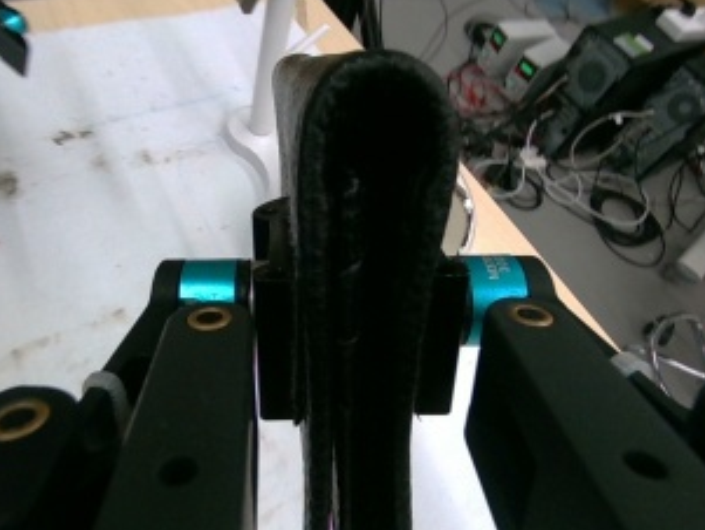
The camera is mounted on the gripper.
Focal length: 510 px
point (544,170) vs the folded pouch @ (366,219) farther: point (544,170)
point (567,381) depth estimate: 0.06 metres
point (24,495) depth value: 0.04 metres
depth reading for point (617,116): 1.50 metres
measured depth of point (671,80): 1.47 metres
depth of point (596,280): 1.42 metres
